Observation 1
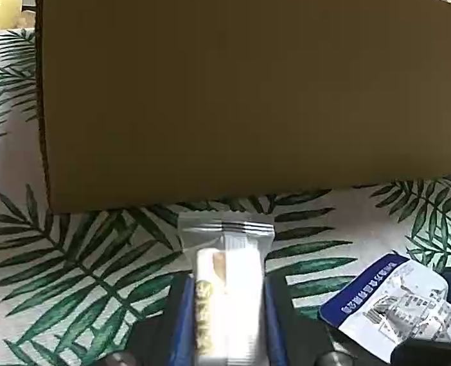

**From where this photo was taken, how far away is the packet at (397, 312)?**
That's 6.2 in.

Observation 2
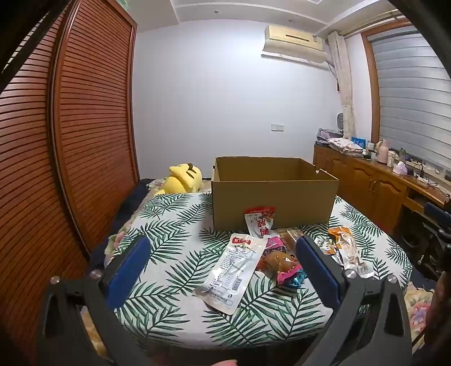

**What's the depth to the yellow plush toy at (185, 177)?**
Close to 42.4 in.

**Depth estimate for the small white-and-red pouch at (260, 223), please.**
Approximately 14.4 in.

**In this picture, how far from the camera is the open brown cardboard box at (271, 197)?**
I'd estimate 14.3 in.

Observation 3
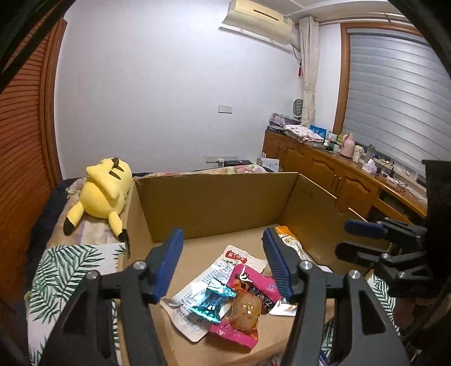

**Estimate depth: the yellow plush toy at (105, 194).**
Somewhere near 24.0 in.

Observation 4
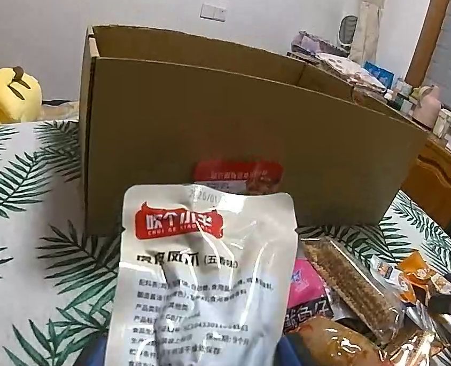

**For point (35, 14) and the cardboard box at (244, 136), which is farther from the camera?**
My answer is point (35, 14).

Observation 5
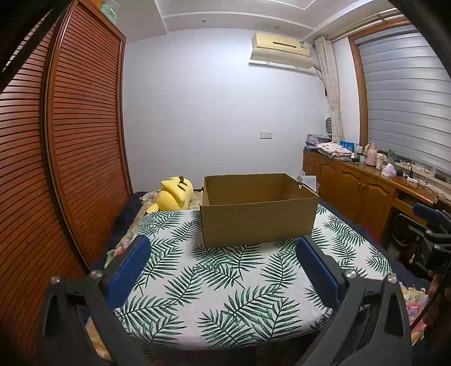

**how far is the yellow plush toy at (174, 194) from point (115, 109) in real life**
roughly 30.1 in

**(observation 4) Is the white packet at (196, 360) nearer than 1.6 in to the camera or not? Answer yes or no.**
No

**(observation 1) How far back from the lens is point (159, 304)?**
About 5.8 in.

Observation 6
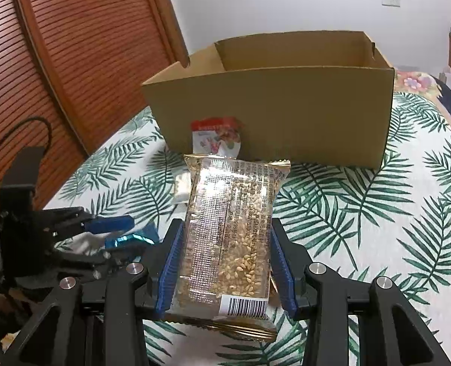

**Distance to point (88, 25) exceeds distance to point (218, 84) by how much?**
About 16.6 in.

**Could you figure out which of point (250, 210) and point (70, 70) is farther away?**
It's point (70, 70).

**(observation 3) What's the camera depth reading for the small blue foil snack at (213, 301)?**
The camera is 6.9 in from the small blue foil snack at (213, 301).

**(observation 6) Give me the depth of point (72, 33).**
Roughly 23.7 in from the viewpoint.

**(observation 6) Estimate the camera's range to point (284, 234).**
4.2 in from the camera.

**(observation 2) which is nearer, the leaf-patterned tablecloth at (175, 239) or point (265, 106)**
The leaf-patterned tablecloth at (175, 239), I think.

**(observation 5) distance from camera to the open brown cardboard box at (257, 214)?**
Roughly 15.9 in from the viewpoint.

